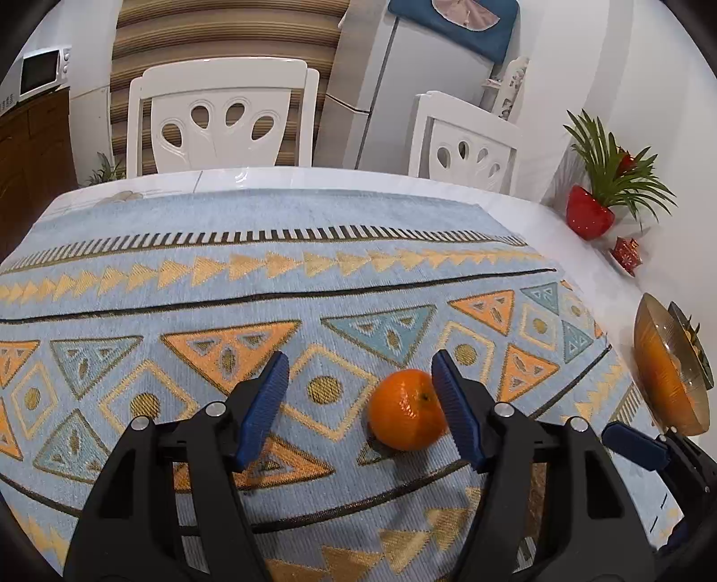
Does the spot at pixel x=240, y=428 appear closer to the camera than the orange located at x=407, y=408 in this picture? yes
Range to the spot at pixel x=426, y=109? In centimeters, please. about 46.5 cm
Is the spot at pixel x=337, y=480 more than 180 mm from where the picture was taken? no
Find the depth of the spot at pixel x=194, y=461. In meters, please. about 0.050 m
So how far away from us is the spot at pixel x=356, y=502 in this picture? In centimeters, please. about 10.1 cm
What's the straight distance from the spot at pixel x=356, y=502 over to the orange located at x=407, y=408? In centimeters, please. about 5.4 cm
